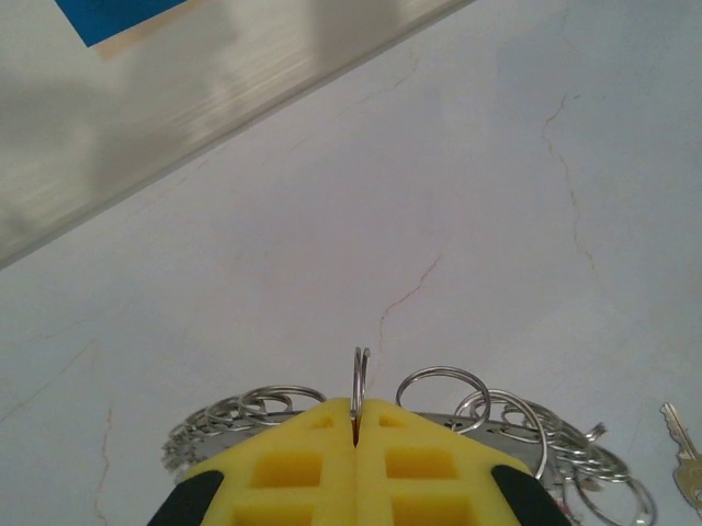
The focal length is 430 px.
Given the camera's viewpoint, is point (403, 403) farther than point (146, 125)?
No

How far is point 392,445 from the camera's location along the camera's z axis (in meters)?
0.07

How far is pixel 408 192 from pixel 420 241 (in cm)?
5.7

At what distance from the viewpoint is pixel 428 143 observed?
1.364 feet

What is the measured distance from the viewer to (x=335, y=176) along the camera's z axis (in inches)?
16.21

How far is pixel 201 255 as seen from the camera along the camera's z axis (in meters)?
0.38

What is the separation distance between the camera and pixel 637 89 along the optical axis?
1.335 feet

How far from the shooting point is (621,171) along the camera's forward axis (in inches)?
13.89

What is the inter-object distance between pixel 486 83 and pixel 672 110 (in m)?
0.17

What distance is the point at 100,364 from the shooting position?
33.5 cm

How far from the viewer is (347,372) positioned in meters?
0.29

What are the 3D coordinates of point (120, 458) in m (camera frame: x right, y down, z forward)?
(-0.156, 0.132, 0.288)

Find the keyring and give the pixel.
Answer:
(439,386)

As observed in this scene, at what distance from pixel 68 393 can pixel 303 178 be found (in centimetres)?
26.6

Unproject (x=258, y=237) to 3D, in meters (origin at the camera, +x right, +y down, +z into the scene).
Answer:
(-0.083, -0.022, 0.384)

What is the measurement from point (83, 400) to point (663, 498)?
1.232ft

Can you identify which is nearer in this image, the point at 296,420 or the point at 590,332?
the point at 296,420

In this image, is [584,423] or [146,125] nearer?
[584,423]
